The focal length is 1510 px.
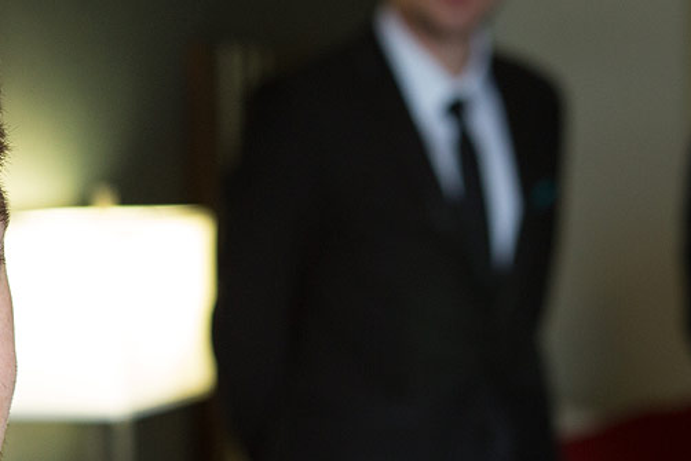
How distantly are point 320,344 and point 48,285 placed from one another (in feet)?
1.44

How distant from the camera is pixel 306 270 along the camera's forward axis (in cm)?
245

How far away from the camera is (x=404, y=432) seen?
237cm

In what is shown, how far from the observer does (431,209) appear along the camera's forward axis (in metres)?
2.39

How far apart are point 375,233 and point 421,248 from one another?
78 millimetres

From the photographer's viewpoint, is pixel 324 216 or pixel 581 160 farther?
pixel 581 160

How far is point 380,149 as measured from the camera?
240 centimetres

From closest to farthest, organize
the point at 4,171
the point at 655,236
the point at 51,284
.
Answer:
the point at 4,171 → the point at 51,284 → the point at 655,236

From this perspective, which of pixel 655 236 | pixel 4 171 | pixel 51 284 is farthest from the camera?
pixel 655 236

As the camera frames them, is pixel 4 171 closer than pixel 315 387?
Yes

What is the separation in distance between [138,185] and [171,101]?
0.26 meters

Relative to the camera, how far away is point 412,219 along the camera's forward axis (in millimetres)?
2383

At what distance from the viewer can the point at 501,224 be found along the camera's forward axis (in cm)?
253

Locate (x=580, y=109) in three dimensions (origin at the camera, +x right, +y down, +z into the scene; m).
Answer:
(0.82, -0.42, 5.34)

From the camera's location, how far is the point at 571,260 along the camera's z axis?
5.36 meters

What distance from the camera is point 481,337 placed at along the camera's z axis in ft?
7.96

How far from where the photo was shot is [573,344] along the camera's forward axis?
17.5 feet

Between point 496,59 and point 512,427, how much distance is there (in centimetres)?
65

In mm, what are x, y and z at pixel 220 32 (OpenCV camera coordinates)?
(-288, -457, 3490)

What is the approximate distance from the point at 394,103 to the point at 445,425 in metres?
0.52

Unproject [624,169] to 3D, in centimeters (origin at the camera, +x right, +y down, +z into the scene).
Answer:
(97, -21, 527)

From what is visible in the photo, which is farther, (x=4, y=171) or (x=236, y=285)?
(x=236, y=285)

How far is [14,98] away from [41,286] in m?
0.30
